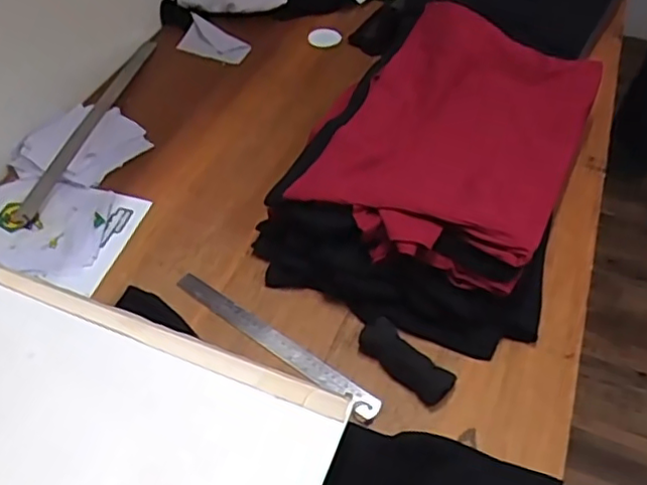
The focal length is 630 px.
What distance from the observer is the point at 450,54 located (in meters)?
1.040

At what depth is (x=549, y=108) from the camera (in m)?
1.004

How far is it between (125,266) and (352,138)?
0.394 metres

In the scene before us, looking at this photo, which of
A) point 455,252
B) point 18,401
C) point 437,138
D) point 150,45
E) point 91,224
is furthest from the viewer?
point 150,45

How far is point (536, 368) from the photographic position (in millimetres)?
810

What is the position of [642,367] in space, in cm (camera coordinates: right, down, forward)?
(86.2, 33.9, 171.0)

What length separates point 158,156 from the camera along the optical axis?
3.438 feet

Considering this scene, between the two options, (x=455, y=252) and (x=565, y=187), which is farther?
(x=565, y=187)

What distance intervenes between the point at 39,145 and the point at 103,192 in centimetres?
14.5

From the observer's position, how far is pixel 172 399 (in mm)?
584

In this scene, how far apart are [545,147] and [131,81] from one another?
2.419ft

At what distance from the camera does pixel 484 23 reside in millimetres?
1041

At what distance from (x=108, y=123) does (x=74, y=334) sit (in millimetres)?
531

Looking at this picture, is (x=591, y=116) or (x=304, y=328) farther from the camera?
(x=591, y=116)

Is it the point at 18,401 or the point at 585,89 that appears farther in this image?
the point at 585,89

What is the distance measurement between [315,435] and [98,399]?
0.663 ft

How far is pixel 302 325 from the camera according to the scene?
2.780ft

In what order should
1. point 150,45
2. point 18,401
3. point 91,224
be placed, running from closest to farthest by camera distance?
point 18,401
point 91,224
point 150,45

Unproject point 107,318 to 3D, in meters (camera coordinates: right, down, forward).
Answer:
(-0.218, 0.077, 0.638)

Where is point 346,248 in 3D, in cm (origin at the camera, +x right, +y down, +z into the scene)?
(2.9, 0.7, 81.4)

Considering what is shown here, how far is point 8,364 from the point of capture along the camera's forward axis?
59.7 centimetres

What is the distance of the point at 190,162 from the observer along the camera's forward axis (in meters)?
1.059

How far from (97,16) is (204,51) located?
0.714ft
